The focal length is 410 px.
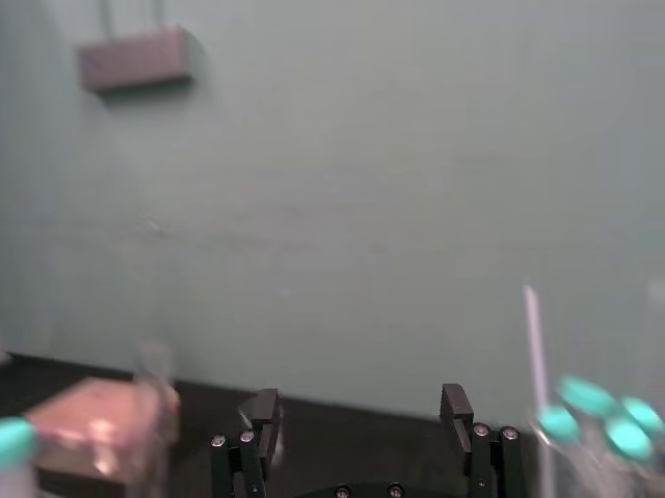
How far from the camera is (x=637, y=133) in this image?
0.602 m

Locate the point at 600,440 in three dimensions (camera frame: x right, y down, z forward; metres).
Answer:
(0.191, 0.134, 0.294)

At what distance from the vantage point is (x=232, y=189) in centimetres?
82.6

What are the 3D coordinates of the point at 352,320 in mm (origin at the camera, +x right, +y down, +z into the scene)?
(31, 125, 792)

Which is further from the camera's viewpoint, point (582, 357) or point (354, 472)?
point (582, 357)

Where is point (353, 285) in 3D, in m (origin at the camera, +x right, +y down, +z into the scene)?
(0.033, 0.058, 0.779)

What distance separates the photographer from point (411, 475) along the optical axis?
385mm

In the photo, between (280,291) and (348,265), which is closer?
(348,265)

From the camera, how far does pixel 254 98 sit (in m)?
0.777

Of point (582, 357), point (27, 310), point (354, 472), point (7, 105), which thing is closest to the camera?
point (354, 472)

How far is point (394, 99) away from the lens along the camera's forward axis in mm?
698

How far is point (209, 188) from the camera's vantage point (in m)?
0.843

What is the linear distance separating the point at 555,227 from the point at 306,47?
528 mm

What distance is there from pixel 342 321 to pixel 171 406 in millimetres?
406

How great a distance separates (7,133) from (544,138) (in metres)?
1.192

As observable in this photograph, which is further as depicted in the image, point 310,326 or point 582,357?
point 310,326

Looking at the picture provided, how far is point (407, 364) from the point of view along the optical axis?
0.773 metres

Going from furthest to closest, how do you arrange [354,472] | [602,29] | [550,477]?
[602,29]
[354,472]
[550,477]

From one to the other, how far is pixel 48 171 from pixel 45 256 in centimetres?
21.8

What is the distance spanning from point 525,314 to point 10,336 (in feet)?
4.296

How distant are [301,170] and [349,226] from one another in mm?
140

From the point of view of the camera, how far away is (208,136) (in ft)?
2.697

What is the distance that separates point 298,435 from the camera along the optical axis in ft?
1.488
